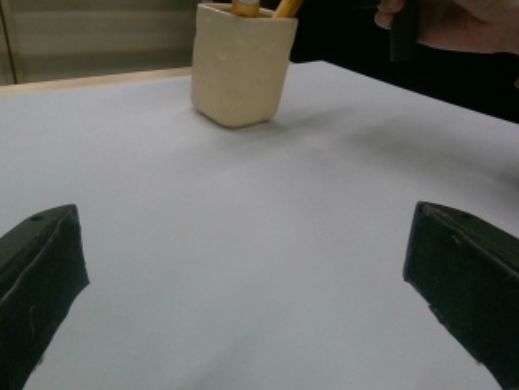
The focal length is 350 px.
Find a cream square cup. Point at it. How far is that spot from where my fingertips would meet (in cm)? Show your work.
Where the fingertips would meet: at (239, 218), depth ≈ 11.4 cm
Cream square cup: at (244, 44), depth ≈ 31.9 cm
Forward = object depth - fingertip depth = 31.9 - 11.4 = 20.5 cm
Right of the fingertips ≈ 2.2 cm
Down from the fingertips ≈ -14.4 cm
Straight-line distance = sqrt(forward^2 + right^2 + down^2) = sqrt(20.5^2 + 2.2^2 + (-14.4)^2) = 25.1 cm
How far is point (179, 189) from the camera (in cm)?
27.1
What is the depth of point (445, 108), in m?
0.527
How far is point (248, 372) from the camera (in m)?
0.158
